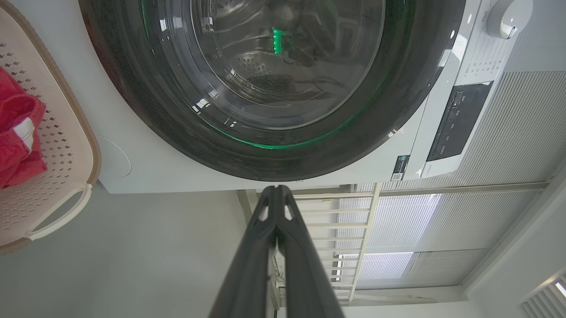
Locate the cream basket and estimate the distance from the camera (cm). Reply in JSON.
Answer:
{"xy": [66, 141], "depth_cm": 35.2}

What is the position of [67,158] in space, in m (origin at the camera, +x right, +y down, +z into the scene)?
(-0.382, -0.019, 0.360)

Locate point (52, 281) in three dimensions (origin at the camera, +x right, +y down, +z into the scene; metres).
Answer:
(-0.475, 0.233, 0.407)

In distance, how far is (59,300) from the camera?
0.42 m

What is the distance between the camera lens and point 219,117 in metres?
0.39

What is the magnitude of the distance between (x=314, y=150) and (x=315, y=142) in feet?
0.05

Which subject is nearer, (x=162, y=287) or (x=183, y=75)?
(x=183, y=75)

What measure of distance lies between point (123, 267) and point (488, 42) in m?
0.93

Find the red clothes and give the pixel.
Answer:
(17,132)

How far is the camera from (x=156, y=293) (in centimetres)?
75.0

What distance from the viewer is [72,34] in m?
0.32

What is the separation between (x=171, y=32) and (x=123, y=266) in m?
0.64

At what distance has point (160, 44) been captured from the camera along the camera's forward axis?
307mm

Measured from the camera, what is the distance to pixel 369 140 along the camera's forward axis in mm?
347

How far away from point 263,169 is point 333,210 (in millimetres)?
1445

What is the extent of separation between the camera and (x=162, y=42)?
0.31m

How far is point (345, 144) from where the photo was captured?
0.37 m

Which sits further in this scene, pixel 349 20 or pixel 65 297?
pixel 65 297

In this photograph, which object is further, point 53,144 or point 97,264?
point 97,264
